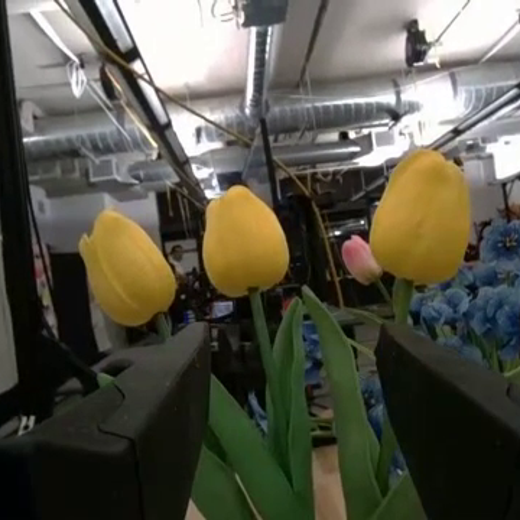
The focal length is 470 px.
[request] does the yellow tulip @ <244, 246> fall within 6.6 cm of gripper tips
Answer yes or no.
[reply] No.
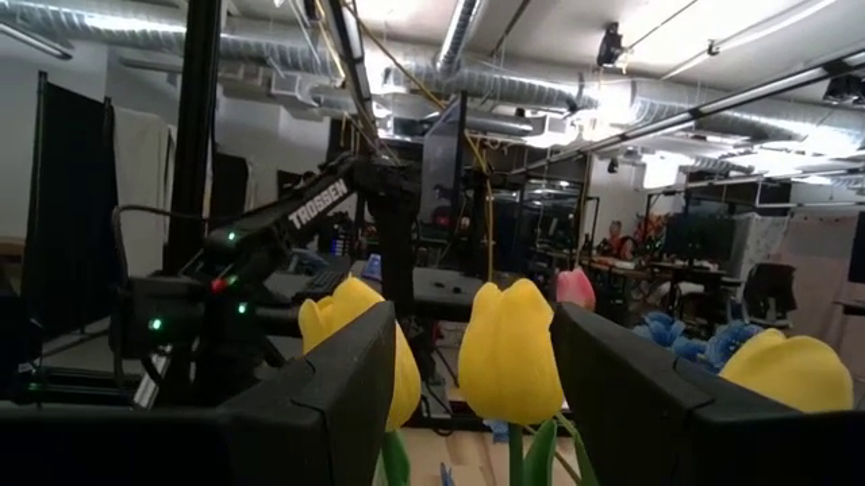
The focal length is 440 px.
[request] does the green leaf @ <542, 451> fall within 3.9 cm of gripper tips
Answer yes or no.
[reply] No.
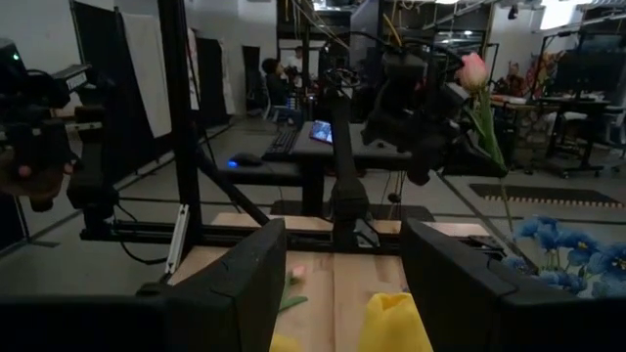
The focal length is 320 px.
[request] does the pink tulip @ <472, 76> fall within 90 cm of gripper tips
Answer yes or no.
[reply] Yes.
